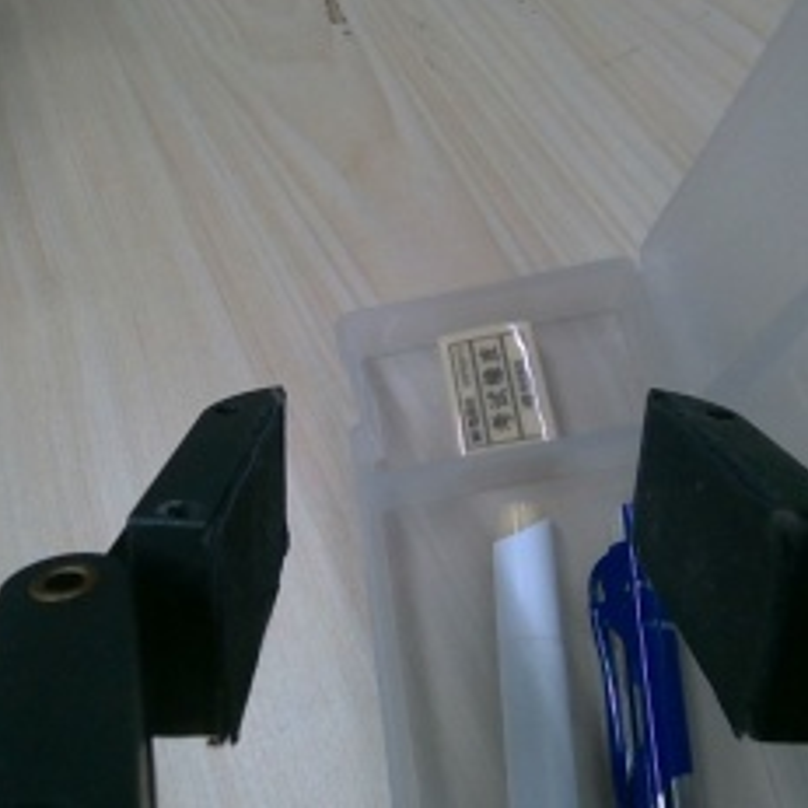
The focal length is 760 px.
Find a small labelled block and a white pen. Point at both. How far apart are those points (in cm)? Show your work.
Small labelled block: at (494, 386), depth ≈ 17.4 cm
White pen: at (533, 634), depth ≈ 15.0 cm
Gap across the image ≈ 4.9 cm
Depth gap = 17.4 - 15.0 = 2.4 cm
Distance = sqrt(gap across the image^2 + depth gap^2) = sqrt(4.9^2 + 2.4^2) = 5.5 cm
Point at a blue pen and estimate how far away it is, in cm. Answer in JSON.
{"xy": [638, 666], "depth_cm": 14.4}
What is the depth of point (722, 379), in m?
0.153
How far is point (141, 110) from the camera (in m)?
0.257
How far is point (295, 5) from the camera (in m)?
0.272
